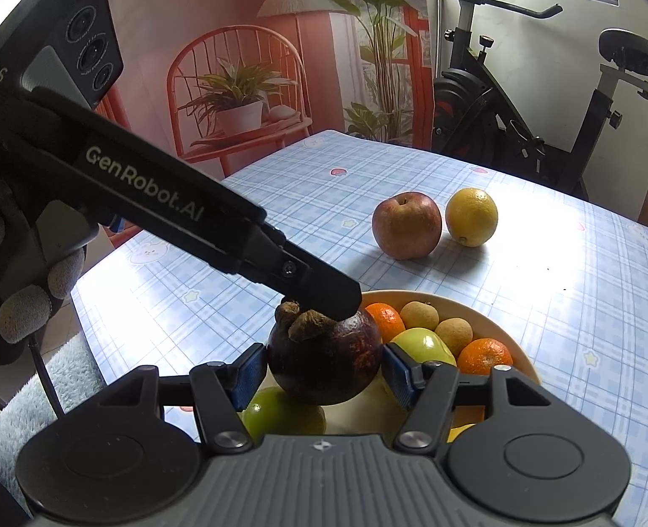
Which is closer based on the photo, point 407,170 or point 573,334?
point 573,334

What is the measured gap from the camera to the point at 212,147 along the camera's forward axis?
83.0 centimetres

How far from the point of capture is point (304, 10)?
2.280 ft

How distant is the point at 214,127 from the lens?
31.61 inches

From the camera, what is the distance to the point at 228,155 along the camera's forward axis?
865mm

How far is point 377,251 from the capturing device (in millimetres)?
299

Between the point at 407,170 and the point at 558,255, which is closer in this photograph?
the point at 558,255

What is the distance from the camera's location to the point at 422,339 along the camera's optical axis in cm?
16.2

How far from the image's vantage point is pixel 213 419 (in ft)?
0.200

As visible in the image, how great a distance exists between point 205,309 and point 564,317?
31.5 centimetres

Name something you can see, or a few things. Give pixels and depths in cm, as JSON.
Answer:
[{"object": "cream bowl", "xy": [492, 326], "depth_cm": 18.0}]

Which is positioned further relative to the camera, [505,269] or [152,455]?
[505,269]

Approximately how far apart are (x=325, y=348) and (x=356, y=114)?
39.21 inches

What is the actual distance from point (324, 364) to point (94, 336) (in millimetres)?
282

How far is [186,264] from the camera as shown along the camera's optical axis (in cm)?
32.6

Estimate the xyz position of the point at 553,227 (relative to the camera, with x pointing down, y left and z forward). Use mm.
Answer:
(-44, -268, 295)

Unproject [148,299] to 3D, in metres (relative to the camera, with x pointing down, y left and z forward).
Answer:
(0.036, 0.183, 0.292)

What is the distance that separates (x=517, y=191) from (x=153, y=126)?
85.9cm
